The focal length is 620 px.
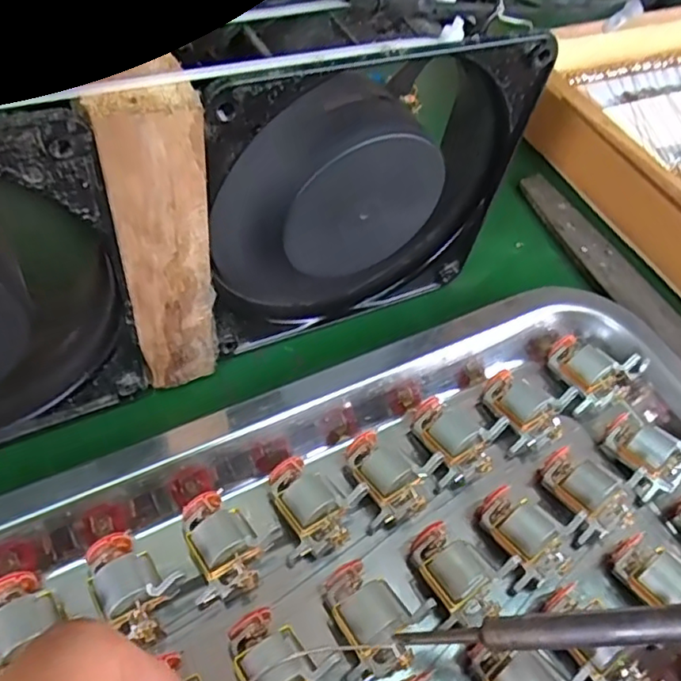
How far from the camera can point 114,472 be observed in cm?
25.4

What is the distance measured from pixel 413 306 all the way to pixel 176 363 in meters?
0.110

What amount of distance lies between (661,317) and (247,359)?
188mm

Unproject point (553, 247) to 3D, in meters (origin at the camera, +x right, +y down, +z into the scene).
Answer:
(0.107, -0.047, 0.310)

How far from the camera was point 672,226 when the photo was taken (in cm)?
29.0

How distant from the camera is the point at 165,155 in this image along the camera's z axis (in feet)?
0.496

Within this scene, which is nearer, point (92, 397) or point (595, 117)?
point (92, 397)

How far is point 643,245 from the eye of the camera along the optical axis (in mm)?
308

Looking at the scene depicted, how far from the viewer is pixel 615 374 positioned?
251 mm

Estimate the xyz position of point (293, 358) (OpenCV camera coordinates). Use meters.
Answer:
(-0.019, 0.007, 0.254)

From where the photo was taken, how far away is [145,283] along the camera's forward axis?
183 mm

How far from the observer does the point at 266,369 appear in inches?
9.77

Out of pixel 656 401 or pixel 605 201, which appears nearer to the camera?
pixel 656 401

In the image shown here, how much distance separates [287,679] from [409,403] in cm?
11.1

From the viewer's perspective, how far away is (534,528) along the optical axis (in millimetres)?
205

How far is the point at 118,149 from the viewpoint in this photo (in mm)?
144

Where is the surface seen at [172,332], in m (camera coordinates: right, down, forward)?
(-0.056, -0.003, 0.207)

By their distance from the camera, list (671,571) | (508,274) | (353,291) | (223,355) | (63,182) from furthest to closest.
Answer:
1. (508,274)
2. (353,291)
3. (223,355)
4. (671,571)
5. (63,182)

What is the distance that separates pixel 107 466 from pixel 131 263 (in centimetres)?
11.4

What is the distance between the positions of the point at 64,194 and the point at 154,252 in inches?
1.19

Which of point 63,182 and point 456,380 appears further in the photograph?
point 456,380

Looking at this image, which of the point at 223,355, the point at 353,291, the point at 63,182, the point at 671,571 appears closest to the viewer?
the point at 63,182

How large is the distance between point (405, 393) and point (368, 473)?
46mm
